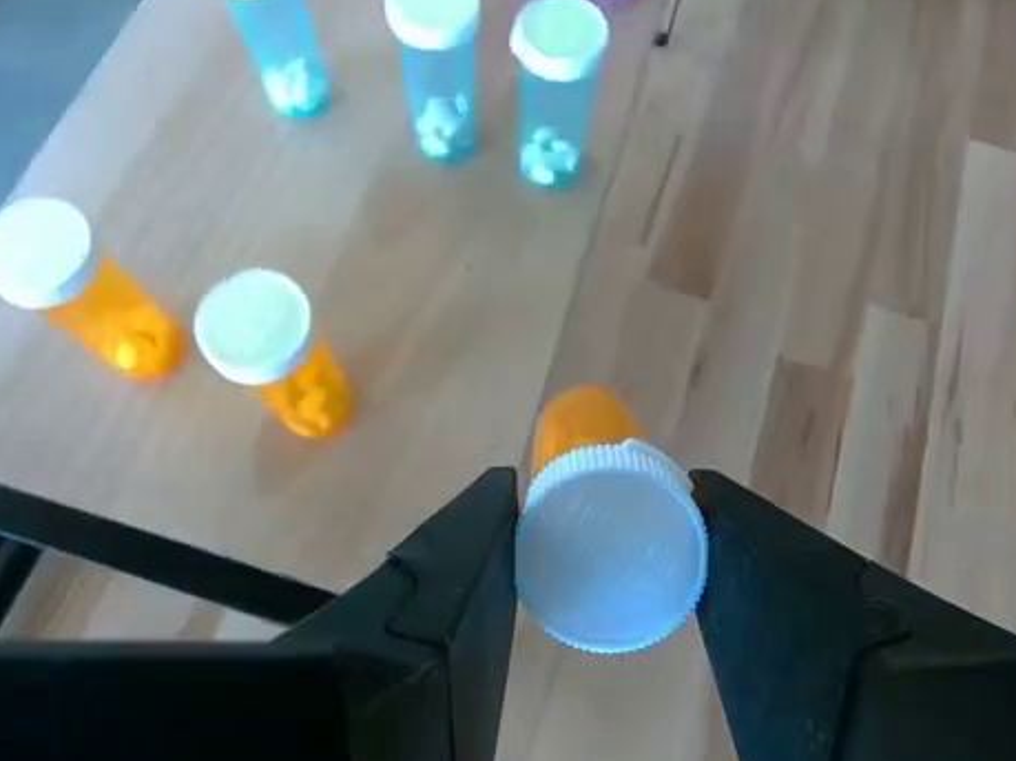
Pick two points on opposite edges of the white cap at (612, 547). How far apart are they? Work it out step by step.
Actual size ≈ 2.7 cm
Opposite edges: (612, 445), (612, 653)
Apparent size = 653 − 445 = 208 px
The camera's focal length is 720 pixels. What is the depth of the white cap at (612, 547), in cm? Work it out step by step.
Distance from the camera = focal length × actual size ÷ apparent size = 720 × 2.7 ÷ 208 = 9.3 cm
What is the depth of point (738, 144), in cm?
45.3
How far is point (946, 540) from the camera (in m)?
0.370
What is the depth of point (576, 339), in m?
0.401
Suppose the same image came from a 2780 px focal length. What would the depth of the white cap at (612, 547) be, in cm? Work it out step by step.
Distance from the camera = focal length × actual size ÷ apparent size = 2780 × 2.7 ÷ 208 = 36.1 cm
